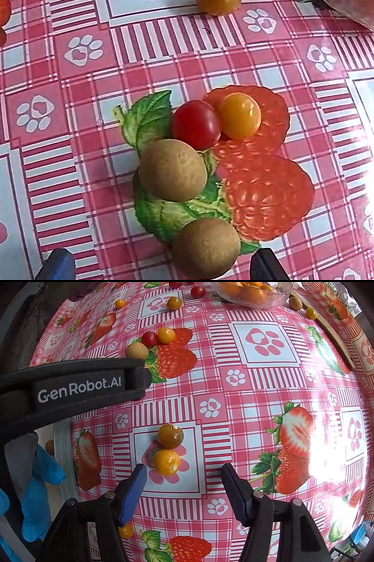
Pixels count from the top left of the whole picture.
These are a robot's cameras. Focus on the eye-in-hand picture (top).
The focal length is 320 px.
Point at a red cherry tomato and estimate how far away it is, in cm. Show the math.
Position in the image: (194, 125)
Opposite edges: (174, 112), (220, 136)
Size in pixels = √((220 - 174)² + (136 - 112)²) = 52 px
Real size ≈ 2.2 cm
Depth = focal length × real size / size in pixels = 320 × 2.2 / 52 = 13.5 cm
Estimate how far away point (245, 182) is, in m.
0.14
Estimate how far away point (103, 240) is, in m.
0.14
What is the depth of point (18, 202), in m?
0.14
